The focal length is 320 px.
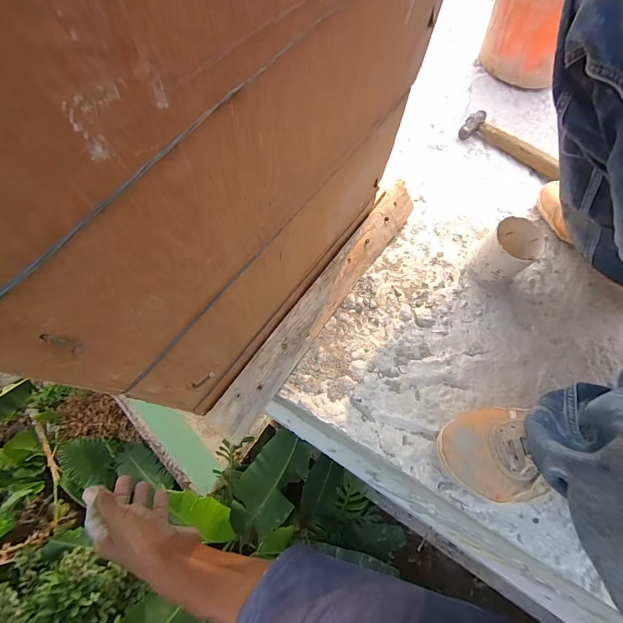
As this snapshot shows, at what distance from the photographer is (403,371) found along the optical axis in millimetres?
473

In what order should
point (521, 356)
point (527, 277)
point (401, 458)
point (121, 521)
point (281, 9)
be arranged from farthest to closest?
point (527, 277) → point (521, 356) → point (401, 458) → point (121, 521) → point (281, 9)

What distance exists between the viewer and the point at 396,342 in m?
0.489

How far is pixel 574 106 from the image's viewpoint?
1.184ft

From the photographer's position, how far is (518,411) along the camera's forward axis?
42.0 cm

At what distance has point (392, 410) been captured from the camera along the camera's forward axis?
0.453 m

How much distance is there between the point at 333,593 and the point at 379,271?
1.332 ft

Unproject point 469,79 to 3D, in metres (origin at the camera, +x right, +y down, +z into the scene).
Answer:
(0.351, -0.516, 0.714)

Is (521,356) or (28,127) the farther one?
(521,356)

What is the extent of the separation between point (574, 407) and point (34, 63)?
18.54 inches

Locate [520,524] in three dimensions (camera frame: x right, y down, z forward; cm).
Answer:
(26.6, 27.2, 41.0)

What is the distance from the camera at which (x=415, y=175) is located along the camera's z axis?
1.988ft

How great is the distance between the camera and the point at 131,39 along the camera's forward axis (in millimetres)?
100

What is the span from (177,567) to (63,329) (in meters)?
0.282

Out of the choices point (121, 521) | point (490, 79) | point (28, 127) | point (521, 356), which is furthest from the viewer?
point (490, 79)

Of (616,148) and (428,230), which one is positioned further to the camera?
(428,230)

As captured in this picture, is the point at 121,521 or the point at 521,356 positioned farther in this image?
the point at 521,356

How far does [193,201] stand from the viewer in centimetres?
16.7

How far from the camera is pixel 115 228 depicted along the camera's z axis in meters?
0.136

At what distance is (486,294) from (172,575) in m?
0.542

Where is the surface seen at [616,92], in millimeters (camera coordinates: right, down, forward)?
(296, -213, 312)

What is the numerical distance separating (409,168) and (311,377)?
43.6 cm

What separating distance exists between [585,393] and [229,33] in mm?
458
